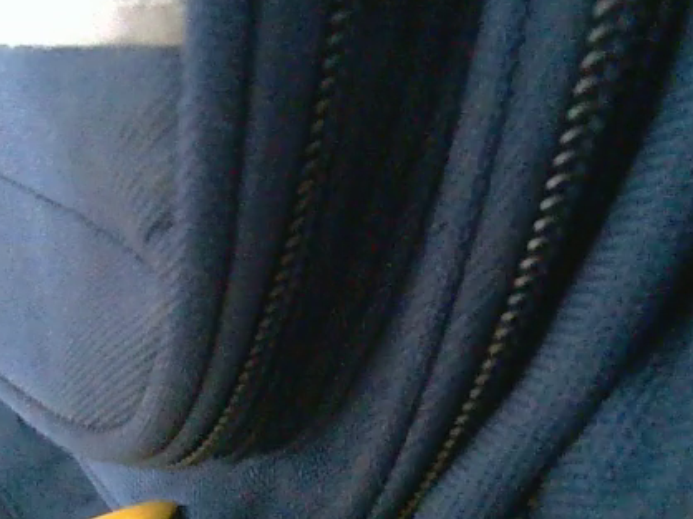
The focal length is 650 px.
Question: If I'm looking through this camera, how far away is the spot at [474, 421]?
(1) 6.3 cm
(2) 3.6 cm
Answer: (1)

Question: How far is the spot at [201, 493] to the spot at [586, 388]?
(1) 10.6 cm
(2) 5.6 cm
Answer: (2)

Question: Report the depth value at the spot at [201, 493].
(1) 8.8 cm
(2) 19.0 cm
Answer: (1)

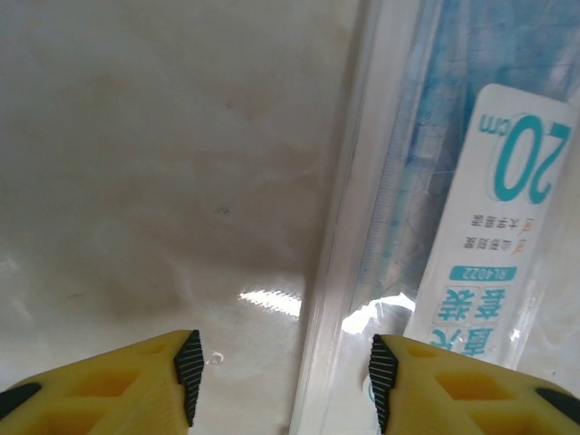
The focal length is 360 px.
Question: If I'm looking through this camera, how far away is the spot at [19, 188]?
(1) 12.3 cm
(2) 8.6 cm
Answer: (2)

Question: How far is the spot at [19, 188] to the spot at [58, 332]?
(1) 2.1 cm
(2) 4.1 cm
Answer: (2)

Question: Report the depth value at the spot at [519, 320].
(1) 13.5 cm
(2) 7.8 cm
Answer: (1)

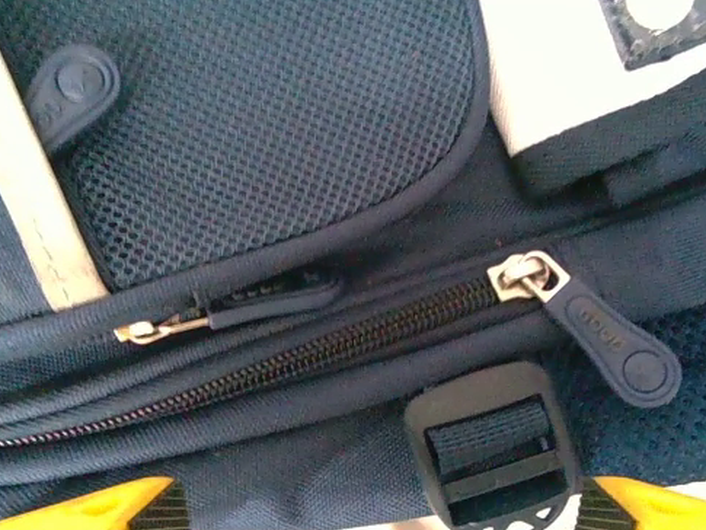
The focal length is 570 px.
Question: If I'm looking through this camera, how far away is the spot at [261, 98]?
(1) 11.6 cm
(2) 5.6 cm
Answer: (1)

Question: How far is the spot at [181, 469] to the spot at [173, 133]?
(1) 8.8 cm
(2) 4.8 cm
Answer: (1)

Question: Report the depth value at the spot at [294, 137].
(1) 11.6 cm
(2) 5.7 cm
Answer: (1)

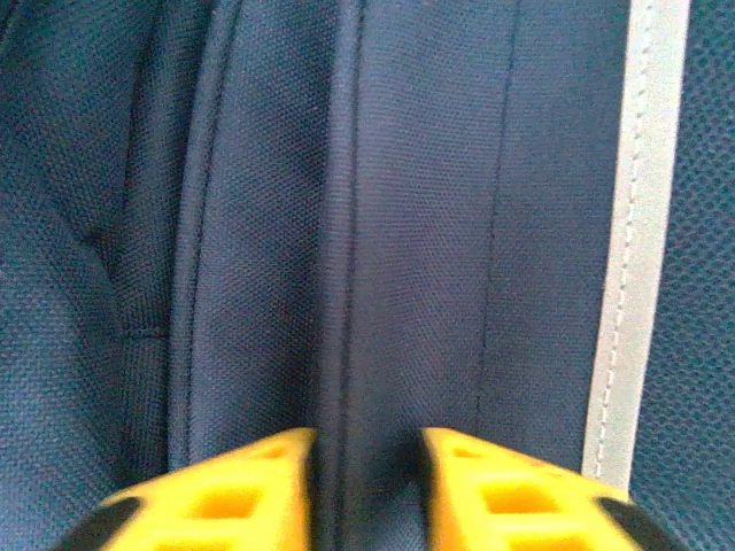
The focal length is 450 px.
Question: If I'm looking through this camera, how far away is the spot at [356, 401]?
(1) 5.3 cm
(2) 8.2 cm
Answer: (2)

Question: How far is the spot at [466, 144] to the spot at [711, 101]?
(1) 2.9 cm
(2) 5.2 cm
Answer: (2)

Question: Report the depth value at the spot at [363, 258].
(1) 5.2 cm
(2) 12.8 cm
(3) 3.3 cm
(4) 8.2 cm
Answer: (4)

